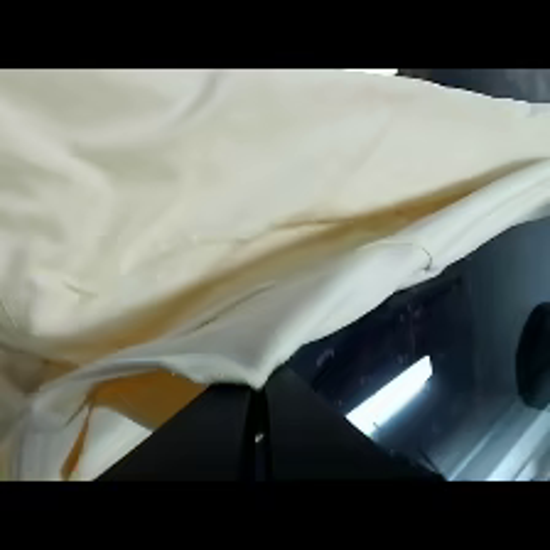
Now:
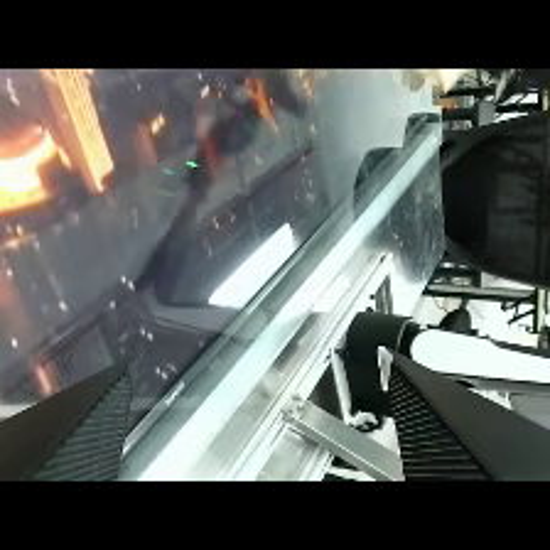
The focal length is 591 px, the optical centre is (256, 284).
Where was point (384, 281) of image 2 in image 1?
out of view
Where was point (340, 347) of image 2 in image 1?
out of view
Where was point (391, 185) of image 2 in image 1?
out of view
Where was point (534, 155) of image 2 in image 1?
out of view
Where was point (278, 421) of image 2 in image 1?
out of view
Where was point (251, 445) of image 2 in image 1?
out of view
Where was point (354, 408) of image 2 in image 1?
out of view
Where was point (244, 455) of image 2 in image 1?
out of view
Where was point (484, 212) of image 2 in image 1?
out of view
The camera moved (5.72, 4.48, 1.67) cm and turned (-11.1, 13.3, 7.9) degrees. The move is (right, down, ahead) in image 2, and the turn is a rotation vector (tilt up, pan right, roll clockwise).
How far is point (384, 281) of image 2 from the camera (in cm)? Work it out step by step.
Same point in image 1: out of view, so can't triangulate
Estimated depth: about 89.9 cm
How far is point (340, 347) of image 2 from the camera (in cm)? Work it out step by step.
Same point in image 1: out of view, so can't triangulate
Estimated depth: about 75.9 cm
